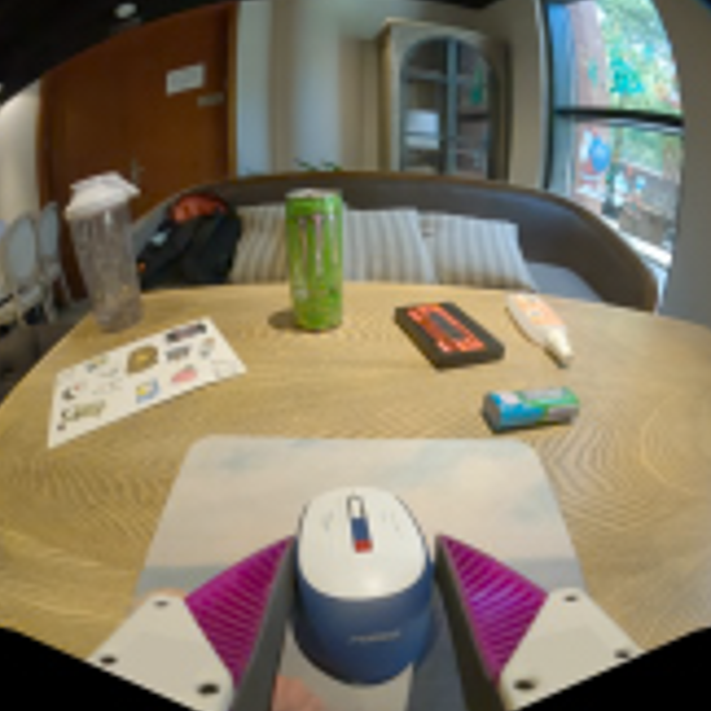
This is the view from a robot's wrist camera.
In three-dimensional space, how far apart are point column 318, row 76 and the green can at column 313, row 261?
268.0 centimeters
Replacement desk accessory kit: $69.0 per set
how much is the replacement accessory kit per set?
The kit costs $69.0 per set.
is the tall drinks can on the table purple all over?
No, the tall can is mostly bright green.
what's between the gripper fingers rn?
a white and blue computer mouse
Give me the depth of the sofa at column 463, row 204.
133.2 centimeters
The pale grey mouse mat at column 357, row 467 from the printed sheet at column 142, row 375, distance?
25.5 centimeters
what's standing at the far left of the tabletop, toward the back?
It's a clear tumbler with a white lid.
